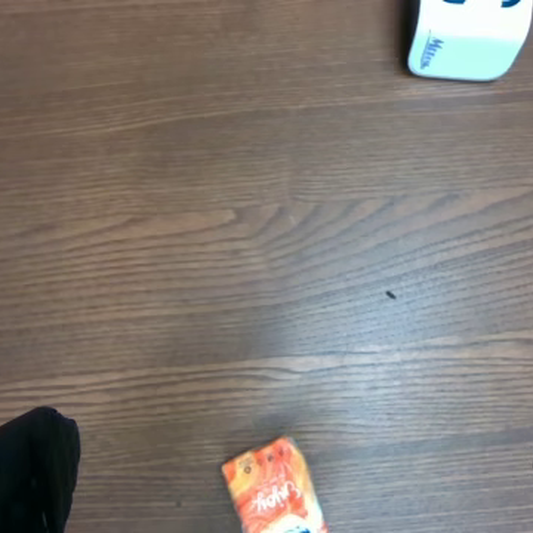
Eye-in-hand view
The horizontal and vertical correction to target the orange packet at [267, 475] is 2 centimeters left and 19 centimeters down.
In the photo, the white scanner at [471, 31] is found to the right of the gripper.
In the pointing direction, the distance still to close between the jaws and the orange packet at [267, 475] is 16 centimeters.
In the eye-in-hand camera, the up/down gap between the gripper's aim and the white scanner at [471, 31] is 7 centimeters up.
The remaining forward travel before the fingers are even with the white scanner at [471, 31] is 35 centimeters.
